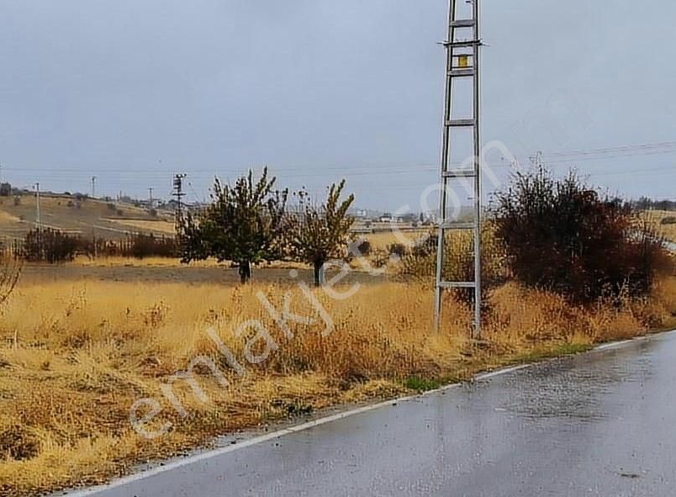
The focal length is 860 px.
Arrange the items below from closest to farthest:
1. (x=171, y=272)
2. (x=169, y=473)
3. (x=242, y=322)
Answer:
(x=169, y=473) < (x=242, y=322) < (x=171, y=272)

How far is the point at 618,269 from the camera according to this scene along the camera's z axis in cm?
2316

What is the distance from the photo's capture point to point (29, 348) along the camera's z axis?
42.6 ft

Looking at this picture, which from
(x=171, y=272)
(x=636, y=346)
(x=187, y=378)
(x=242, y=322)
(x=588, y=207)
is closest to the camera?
(x=187, y=378)

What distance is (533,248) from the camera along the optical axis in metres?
22.5

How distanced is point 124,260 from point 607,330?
38356 mm

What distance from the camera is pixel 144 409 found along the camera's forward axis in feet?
30.3

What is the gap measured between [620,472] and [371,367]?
5556 millimetres

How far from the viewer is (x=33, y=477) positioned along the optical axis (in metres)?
6.41

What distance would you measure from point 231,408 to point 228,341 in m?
3.64

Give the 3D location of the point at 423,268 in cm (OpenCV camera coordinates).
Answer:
(271, 67, 2734)

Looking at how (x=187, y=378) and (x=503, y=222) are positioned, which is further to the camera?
(x=503, y=222)

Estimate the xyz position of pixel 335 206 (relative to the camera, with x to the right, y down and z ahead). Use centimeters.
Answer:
(-8, -162, 3419)

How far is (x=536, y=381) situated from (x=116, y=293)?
39.9ft

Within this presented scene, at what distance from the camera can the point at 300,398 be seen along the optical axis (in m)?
10.3

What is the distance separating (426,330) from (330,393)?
5.26 meters

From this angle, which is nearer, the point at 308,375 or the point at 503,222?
the point at 308,375

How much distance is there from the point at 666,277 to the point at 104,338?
22723mm

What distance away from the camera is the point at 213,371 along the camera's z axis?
11.7 metres

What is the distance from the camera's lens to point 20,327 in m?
15.0

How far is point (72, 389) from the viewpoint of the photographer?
10.1 meters

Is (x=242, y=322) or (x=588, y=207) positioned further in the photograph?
(x=588, y=207)

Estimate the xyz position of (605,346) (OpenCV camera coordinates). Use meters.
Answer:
(5.47, 2.01, 17.48)
